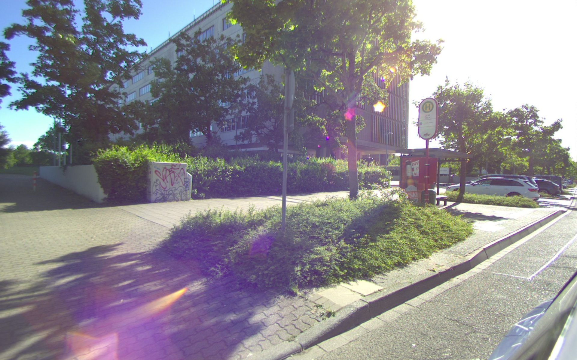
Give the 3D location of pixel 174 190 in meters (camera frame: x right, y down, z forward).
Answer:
(-4.38, 0.54, 11.86)

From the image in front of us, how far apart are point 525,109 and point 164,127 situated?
1519 inches

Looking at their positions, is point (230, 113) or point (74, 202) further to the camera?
point (230, 113)

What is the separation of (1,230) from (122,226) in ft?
7.51

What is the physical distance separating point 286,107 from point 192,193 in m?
9.43

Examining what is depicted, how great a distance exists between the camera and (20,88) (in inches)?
575

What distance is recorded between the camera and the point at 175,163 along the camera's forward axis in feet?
38.9

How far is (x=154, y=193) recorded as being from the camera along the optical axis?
11.3 meters

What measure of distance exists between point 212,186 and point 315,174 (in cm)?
713

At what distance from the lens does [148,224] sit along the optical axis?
23.8 feet

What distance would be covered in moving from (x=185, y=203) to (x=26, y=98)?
9.53m

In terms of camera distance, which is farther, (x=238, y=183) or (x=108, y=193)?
(x=238, y=183)

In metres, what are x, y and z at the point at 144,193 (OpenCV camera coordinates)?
(-5.46, 0.65, 11.62)

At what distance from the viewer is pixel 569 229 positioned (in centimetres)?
886

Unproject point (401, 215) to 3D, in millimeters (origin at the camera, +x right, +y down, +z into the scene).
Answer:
(2443, 776, 6232)

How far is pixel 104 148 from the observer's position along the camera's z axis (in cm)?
1297

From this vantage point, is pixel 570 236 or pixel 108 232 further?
pixel 570 236

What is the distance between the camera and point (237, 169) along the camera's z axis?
1470cm

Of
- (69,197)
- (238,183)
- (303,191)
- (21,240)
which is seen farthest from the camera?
(303,191)

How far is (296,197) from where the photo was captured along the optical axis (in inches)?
577

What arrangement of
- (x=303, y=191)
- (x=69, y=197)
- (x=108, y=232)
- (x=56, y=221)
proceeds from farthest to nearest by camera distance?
(x=303, y=191) → (x=69, y=197) → (x=56, y=221) → (x=108, y=232)

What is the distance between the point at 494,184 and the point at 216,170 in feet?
51.5

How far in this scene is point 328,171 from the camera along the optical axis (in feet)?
64.9
